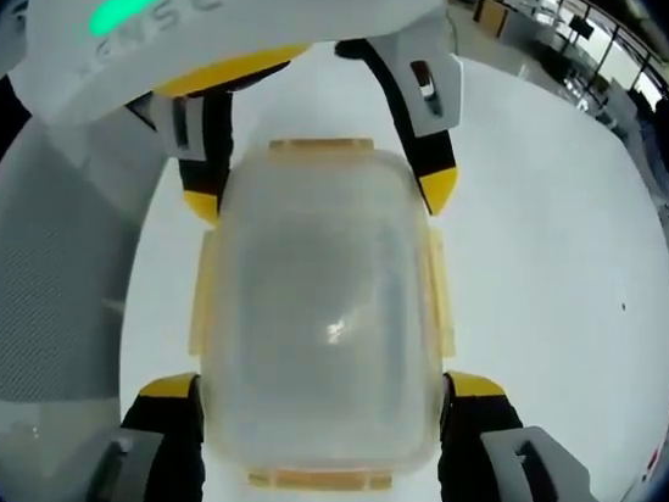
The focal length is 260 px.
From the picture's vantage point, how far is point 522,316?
17.4cm

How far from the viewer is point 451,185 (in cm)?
11.1

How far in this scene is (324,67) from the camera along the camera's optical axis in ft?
0.99

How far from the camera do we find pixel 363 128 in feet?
0.81

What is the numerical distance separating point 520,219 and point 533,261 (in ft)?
0.15

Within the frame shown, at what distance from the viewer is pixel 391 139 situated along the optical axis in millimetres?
241

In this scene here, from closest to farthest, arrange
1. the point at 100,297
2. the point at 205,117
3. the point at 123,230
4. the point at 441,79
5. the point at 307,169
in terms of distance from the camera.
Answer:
the point at 441,79 < the point at 205,117 < the point at 307,169 < the point at 100,297 < the point at 123,230

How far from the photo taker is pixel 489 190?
222 millimetres

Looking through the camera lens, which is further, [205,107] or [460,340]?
[460,340]

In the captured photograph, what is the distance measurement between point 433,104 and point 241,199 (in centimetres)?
10.7

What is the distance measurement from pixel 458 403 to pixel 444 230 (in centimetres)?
15.6

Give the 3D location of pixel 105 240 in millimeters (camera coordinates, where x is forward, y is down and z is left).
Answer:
(177, -11, 221)

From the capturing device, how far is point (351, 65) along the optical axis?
0.31 meters

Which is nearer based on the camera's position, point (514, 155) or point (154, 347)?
point (154, 347)

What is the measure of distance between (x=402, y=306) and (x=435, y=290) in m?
0.02

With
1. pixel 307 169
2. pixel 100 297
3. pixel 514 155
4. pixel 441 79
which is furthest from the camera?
pixel 514 155

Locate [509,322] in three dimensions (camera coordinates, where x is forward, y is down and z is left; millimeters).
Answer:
(173, 58, -147)

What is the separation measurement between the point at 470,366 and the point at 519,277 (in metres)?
0.09

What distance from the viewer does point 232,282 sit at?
123mm

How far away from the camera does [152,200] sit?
21.1cm

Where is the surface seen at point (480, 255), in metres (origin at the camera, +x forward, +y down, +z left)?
(0.195, 0.003, -0.125)

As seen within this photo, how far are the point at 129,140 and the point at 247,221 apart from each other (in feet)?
0.70

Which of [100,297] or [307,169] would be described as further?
[100,297]
